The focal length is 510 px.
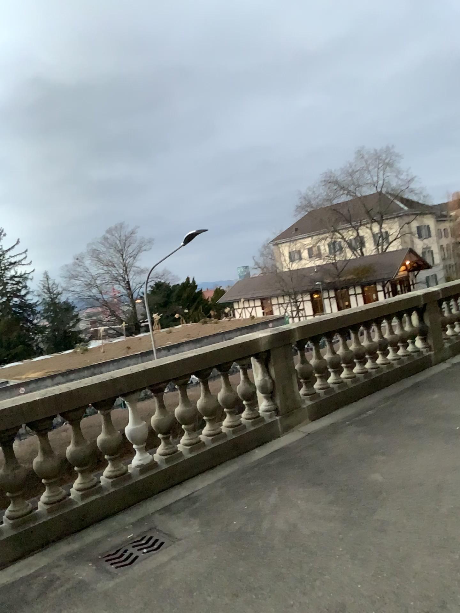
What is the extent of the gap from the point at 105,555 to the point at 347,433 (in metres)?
2.52

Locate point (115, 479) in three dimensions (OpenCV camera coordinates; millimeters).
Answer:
(-921, 1449, 4102)

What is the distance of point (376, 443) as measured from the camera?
4.47 m

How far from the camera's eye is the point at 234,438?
4.94 meters

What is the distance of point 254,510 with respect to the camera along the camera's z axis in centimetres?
363

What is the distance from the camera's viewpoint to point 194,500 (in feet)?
13.2

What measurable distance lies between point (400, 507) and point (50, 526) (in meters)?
2.45

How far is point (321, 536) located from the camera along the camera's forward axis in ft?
10.00

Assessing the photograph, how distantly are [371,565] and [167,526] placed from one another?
156 centimetres

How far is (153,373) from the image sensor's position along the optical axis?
437 cm

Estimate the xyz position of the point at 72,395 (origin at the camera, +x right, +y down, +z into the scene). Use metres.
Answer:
(-1.21, 0.73, 3.90)

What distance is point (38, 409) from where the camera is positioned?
12.2 feet

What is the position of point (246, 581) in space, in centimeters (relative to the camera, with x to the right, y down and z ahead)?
(10, 152, 273)

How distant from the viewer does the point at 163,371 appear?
4434 mm

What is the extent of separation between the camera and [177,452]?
4.54 m

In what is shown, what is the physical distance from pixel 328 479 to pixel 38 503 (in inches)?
85.4
